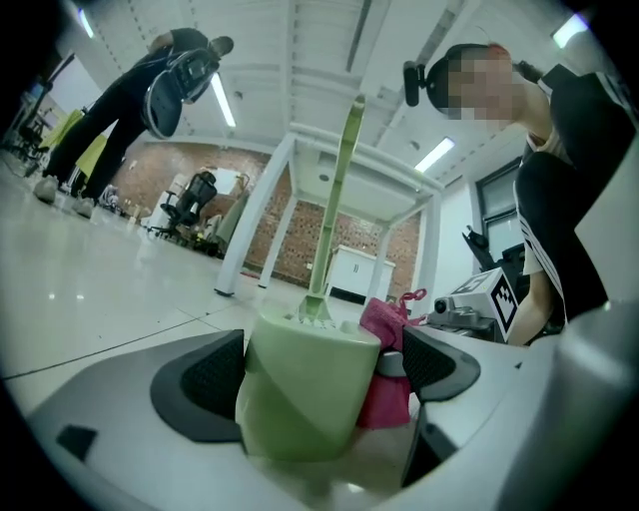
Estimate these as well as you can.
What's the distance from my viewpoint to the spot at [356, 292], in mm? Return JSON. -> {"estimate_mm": 2232}
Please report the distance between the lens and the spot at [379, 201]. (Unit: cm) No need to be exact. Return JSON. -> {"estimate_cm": 78}
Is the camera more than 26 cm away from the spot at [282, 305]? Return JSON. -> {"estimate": true}
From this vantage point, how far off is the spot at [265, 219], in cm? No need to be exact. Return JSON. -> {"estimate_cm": 262}
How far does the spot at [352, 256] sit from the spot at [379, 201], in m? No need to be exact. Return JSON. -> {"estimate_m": 1.55}
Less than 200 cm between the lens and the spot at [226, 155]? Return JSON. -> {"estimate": false}
